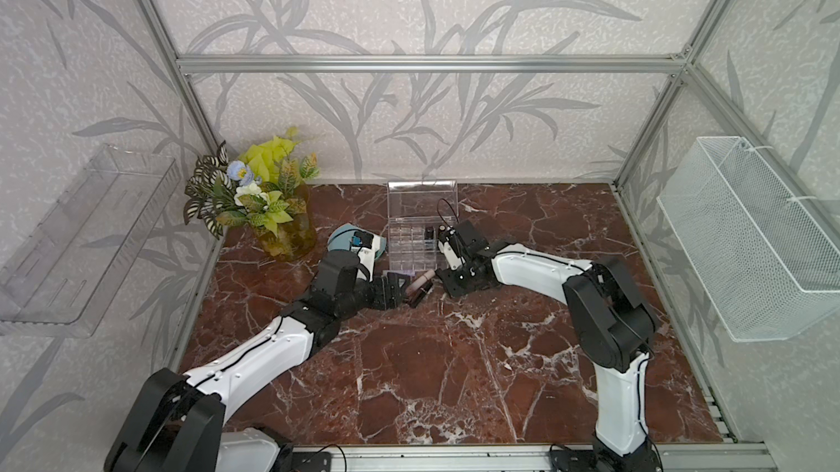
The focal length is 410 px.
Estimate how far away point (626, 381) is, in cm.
56.3
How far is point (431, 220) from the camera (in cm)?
104.2
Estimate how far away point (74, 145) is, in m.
0.701
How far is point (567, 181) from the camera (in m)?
1.260
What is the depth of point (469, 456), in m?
0.781
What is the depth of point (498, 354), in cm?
89.9
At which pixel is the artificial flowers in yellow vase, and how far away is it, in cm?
(262, 188), 90.3 cm
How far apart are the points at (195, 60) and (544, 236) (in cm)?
96.9
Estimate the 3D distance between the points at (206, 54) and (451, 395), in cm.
94.3
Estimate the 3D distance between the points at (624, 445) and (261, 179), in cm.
84.4
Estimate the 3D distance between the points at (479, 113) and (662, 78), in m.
0.451
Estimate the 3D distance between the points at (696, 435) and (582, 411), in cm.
21.4
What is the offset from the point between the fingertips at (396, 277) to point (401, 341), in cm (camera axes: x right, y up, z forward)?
0.8, -15.2, 6.2
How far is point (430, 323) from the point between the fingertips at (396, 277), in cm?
16.7
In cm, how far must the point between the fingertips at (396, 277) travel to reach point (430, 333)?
17.4
